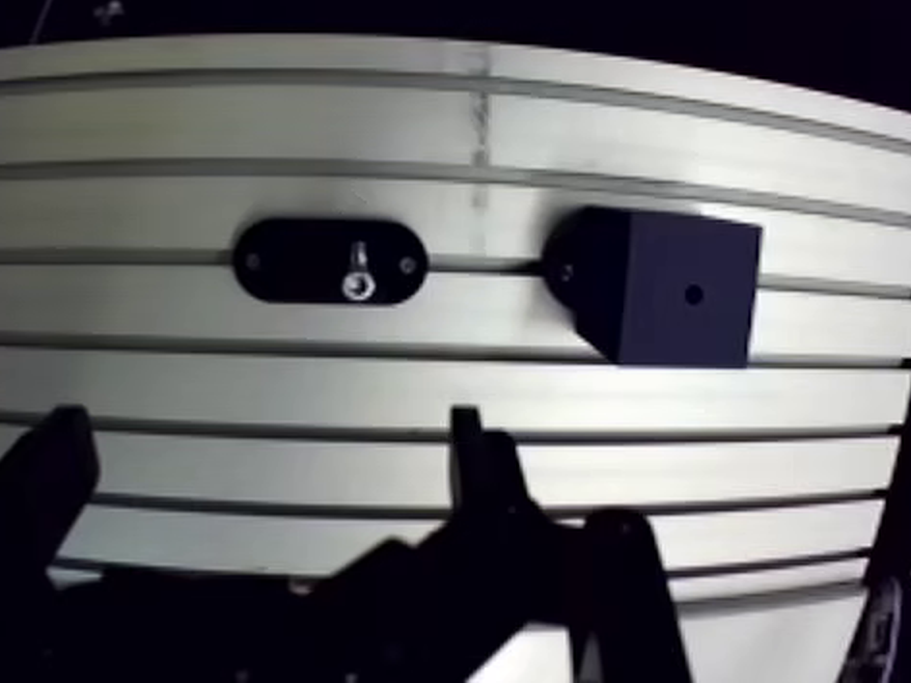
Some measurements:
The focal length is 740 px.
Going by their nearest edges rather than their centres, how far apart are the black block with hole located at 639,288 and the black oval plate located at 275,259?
about 0.064 m
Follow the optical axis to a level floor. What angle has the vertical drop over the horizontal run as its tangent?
about 75 degrees
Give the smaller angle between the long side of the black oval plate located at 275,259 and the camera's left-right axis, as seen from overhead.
about 4 degrees
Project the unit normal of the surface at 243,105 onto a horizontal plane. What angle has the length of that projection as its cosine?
about 90 degrees
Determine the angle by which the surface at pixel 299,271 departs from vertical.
about 75 degrees
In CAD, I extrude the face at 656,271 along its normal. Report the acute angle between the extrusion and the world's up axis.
about 1 degree
